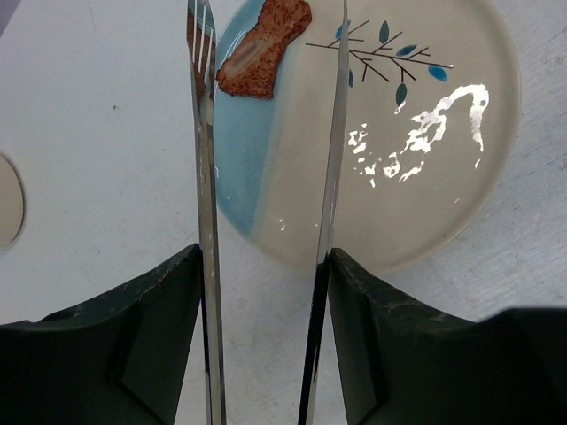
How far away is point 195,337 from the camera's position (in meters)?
0.307

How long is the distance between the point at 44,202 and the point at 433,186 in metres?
0.380

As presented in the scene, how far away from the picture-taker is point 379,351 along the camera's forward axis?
71 mm

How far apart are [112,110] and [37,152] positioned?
11.9 cm

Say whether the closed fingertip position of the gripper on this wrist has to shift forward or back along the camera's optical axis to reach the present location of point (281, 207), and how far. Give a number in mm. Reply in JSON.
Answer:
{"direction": "forward", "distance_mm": 103}

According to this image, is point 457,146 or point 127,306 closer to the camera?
point 127,306

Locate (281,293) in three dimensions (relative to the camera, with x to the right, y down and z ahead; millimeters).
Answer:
(3, 60, 268)

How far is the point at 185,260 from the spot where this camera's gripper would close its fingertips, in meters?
0.037

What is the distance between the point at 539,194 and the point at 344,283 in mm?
159

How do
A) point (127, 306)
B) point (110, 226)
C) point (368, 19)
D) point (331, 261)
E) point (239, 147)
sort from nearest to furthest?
1. point (127, 306)
2. point (331, 261)
3. point (368, 19)
4. point (239, 147)
5. point (110, 226)

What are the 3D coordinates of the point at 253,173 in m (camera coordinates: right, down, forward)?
(-0.017, -0.032, 0.258)

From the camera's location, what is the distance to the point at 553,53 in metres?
0.187

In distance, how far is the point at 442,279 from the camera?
0.723ft

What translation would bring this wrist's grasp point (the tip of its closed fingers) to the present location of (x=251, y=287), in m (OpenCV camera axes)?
(-0.015, 0.040, 0.129)

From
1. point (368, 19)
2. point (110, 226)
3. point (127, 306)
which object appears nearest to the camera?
point (127, 306)

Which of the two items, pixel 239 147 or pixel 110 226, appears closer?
pixel 239 147

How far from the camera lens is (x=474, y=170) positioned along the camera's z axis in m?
0.200

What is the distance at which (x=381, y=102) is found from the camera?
217mm

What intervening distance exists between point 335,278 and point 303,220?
12.4 centimetres

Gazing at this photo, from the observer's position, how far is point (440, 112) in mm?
204

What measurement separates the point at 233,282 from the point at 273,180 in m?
0.092

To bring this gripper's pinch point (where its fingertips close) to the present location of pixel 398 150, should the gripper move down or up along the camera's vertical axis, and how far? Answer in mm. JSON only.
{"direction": "up", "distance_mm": 58}

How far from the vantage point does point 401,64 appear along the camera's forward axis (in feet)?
0.689

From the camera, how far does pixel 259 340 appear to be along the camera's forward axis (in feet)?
0.919

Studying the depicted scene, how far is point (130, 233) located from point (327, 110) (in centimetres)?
21.3

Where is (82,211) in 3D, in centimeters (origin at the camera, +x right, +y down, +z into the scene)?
(-19.6, -0.5, 34.8)

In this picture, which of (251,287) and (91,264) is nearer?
(251,287)
